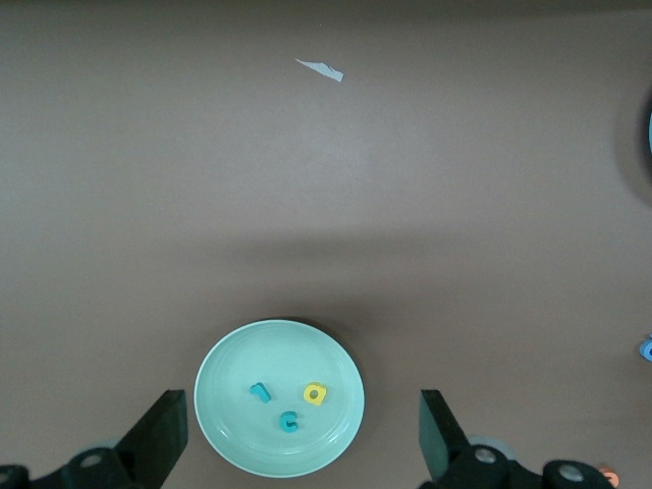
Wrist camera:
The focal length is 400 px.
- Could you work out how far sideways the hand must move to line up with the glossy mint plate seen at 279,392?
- 5.0cm left
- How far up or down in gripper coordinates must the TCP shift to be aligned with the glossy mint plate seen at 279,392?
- 13.9cm down
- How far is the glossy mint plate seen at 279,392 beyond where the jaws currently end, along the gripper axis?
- 30.2cm
